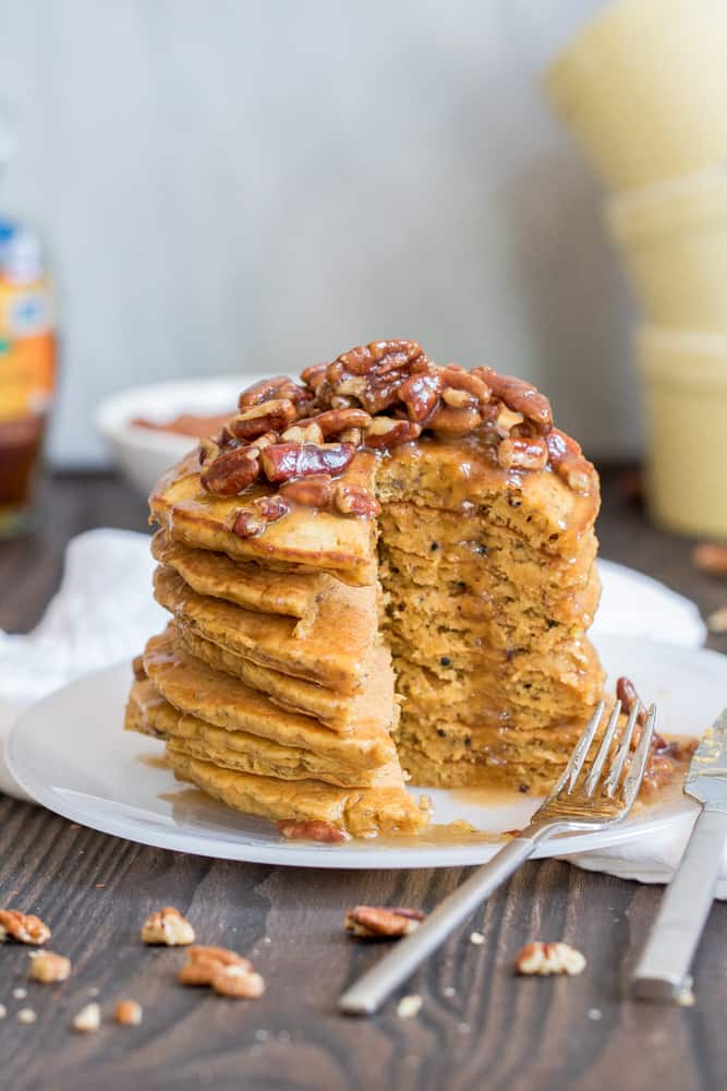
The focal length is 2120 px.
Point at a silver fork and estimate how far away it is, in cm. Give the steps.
Location: (549, 820)
Edge pixels: (347, 1012), (654, 722)
Apparent size = sqrt((654 - 347)**2 + (1012 - 722)**2) = 422 px
Actual size ~ 10.3 cm
Depth = focal length * actual size / apparent size = 2120 * 10.3 / 422 = 51.7 cm
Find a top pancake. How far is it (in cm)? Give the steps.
Location: (278, 537)
Edge pixels: (149, 504), (374, 543)
Apparent size = sqrt((374 - 149)**2 + (543 - 504)**2) = 228 px
Actual size ~ 5.8 cm
Depth = focal length * actual size / apparent size = 2120 * 5.8 / 228 = 53.9 cm
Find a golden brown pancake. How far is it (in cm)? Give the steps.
Location: (246, 746)
Edge pixels: (126, 714), (401, 783)
Apparent size = sqrt((401 - 126)**2 + (783 - 714)**2) = 284 px
Actual size ~ 7.3 cm
Depth = focal length * actual size / apparent size = 2120 * 7.3 / 284 = 54.5 cm
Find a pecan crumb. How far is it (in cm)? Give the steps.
Location: (382, 921)
Edge pixels: (343, 922), (423, 919)
Apparent size = sqrt((423 - 343)**2 + (922 - 919)**2) = 80 px
Actual size ~ 1.9 cm
Depth = focal length * actual size / apparent size = 2120 * 1.9 / 80 = 50.4 cm
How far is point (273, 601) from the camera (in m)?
0.525
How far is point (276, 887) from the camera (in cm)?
52.5
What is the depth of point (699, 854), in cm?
49.6
